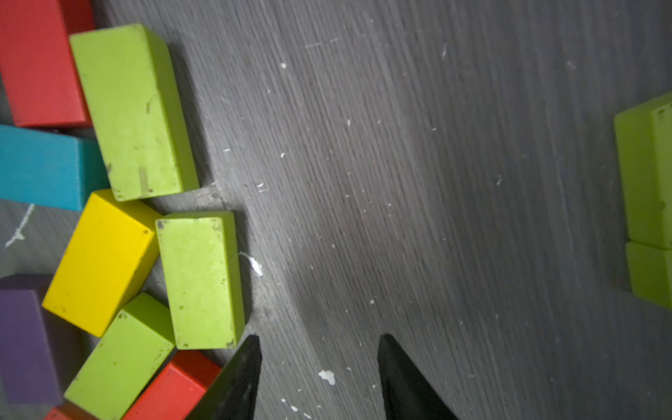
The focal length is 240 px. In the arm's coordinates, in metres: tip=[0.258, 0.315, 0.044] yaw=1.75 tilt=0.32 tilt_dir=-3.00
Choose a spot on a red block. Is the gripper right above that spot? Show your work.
Red block: at (54, 107)
Where the gripper would land: (325, 309)
Offset right in the picture: about -0.107 m
Offset up in the picture: about 0.087 m
Picture right, in the arm's axes = (cos(yaw), sin(yaw)) = (cos(1.75), sin(1.75)) = (-0.178, 0.984)
Picture up, in the arm's axes = (-sin(yaw), cos(yaw)) = (-0.984, -0.178)
Move = offset right * picture right + offset up * picture up = -0.107 * (-0.178, 0.984) + 0.087 * (-0.984, -0.178) = (-0.067, -0.121) m
Goal = tip + move = (0.258, 0.315) + (-0.067, -0.121) = (0.191, 0.194) m
Length of the move = sqrt((-0.067)^2 + (-0.121)^2) = 0.138 m
Lined up (within 0.02 m)? 0.138 >= 0.02, so no
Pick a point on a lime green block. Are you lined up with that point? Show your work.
Lime green block: at (122, 57)
Where the gripper would land: (325, 309)
Offset right in the picture: about -0.078 m
Offset up in the picture: about 0.104 m
Picture right, in the arm's axes = (cos(yaw), sin(yaw)) = (cos(1.75), sin(1.75)) = (-0.178, 0.984)
Picture up, in the arm's axes = (-sin(yaw), cos(yaw)) = (-0.984, -0.178)
Move = offset right * picture right + offset up * picture up = -0.078 * (-0.178, 0.984) + 0.104 * (-0.984, -0.178) = (-0.088, -0.095) m
Goal = tip + move = (0.258, 0.315) + (-0.088, -0.095) = (0.170, 0.220) m
Length of the move = sqrt((-0.088)^2 + (-0.095)^2) = 0.129 m
Lined up (within 0.02 m)? 0.129 >= 0.02, so no
